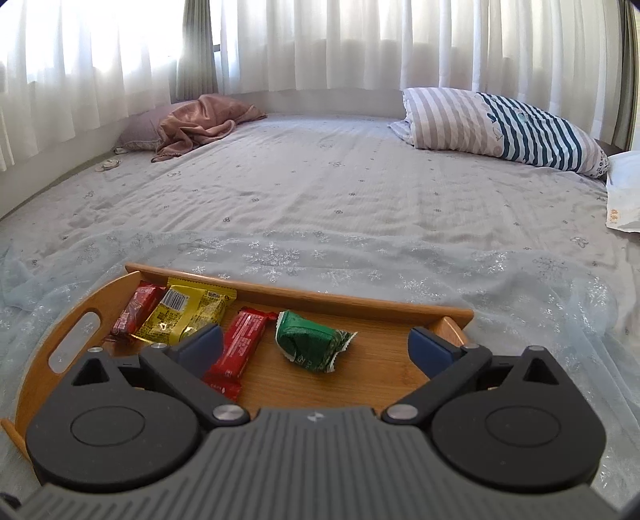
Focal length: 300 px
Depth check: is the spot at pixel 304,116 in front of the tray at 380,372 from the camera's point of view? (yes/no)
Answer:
no
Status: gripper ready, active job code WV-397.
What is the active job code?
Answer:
WV-397
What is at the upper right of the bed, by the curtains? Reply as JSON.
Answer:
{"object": "striped pillow"}
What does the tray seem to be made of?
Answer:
The tray seems to be made of wood.
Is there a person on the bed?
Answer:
No, there is nobody on the bed.
